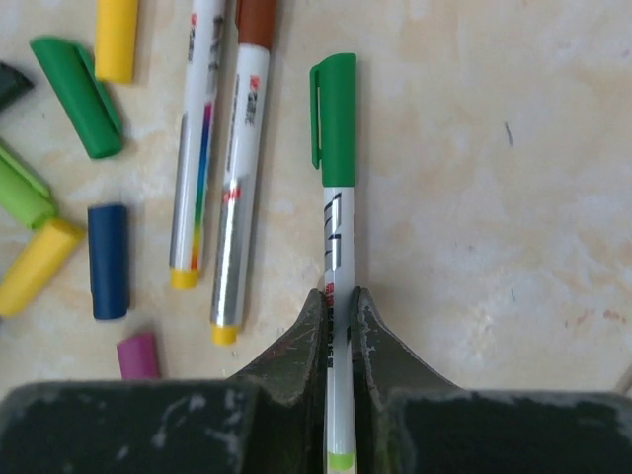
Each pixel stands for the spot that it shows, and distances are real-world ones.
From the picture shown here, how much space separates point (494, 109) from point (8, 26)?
172 mm

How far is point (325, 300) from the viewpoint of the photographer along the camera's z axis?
0.130 metres

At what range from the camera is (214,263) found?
15.8cm

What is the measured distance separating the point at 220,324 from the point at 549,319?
0.372 feet

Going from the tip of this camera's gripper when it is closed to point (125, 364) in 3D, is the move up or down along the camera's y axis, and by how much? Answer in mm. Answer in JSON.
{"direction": "down", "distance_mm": 24}

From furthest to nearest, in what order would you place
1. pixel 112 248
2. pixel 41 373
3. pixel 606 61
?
pixel 41 373
pixel 112 248
pixel 606 61

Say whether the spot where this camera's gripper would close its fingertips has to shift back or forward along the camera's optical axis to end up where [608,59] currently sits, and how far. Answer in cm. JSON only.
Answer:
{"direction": "back", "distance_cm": 2.0}

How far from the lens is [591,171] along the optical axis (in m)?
0.133

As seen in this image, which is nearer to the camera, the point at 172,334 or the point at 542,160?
the point at 542,160

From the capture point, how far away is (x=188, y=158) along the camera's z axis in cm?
14.6

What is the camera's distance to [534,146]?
135mm

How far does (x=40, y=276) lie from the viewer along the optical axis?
160 mm

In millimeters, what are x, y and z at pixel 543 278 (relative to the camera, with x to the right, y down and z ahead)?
(78, 14, 139)

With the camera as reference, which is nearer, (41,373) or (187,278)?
(187,278)

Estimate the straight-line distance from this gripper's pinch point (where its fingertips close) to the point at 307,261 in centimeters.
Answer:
1.9

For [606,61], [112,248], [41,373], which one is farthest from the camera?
[41,373]

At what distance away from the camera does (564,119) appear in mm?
133

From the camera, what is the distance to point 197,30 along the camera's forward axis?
14.0 cm

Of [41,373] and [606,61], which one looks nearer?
[606,61]

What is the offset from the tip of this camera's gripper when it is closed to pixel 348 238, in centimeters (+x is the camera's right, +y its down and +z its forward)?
(0.0, -2.1, -1.0)

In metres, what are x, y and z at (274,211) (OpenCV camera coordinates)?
(-0.014, -0.009, 0.152)

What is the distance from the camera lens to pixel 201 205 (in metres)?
0.150

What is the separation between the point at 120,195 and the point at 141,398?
0.141 metres

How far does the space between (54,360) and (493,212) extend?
17.3 centimetres

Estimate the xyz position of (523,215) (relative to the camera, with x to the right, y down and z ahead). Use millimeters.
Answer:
(70, -7, 138)

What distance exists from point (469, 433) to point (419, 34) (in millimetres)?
136

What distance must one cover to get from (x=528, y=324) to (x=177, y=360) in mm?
129
